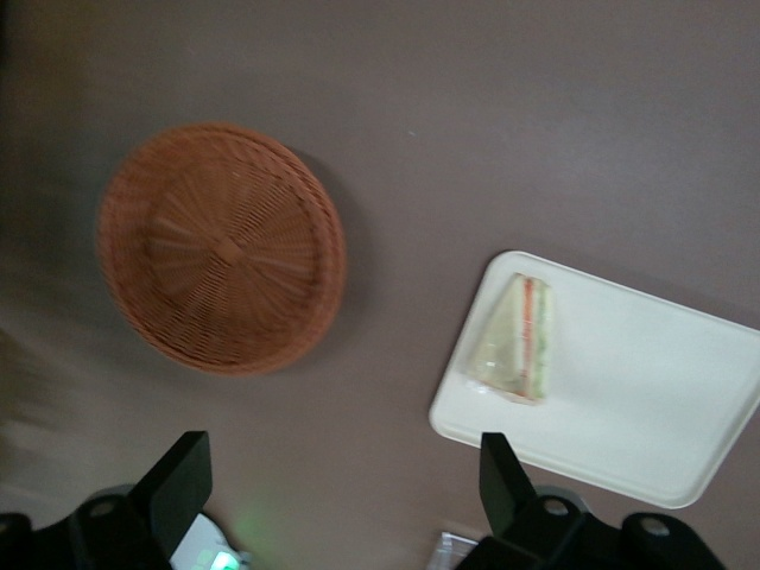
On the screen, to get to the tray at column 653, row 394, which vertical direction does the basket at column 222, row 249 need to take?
down
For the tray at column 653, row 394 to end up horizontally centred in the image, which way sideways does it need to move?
left
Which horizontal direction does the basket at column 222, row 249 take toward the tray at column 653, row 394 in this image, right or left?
right
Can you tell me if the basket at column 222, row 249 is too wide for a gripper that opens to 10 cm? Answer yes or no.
yes
